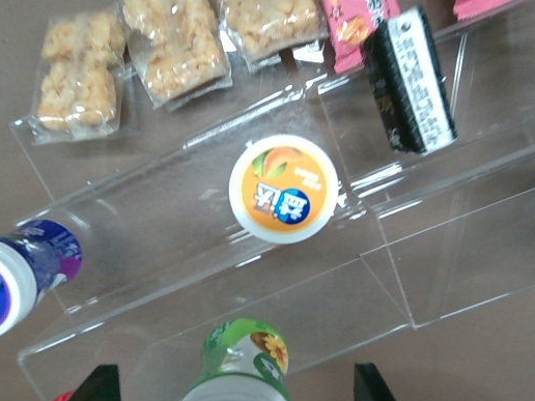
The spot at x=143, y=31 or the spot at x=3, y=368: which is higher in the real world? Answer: spot at x=143, y=31
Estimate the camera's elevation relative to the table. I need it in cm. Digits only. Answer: 36.6
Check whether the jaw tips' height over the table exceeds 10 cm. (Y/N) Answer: Y
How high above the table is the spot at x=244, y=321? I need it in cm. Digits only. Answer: 15.0
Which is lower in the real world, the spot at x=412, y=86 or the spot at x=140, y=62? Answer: spot at x=140, y=62
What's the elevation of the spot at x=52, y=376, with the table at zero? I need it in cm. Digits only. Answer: 14.6
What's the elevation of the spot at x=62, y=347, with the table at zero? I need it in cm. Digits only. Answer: 14.4
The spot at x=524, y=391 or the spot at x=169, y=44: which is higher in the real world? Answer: spot at x=169, y=44
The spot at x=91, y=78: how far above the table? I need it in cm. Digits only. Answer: 5.0
